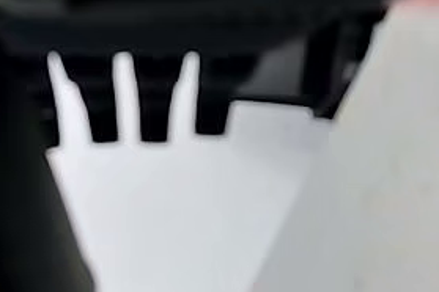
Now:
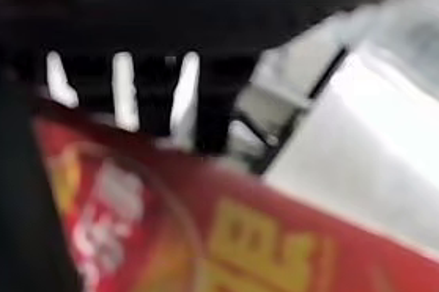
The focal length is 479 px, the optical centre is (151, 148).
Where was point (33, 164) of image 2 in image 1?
on the gripper
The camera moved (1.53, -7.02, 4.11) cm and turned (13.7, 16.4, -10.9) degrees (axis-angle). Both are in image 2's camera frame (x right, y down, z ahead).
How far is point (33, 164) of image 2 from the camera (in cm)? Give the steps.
In image 1: it moves with the camera, so can't triangulate
Depth by eye ≈ 6.1 cm
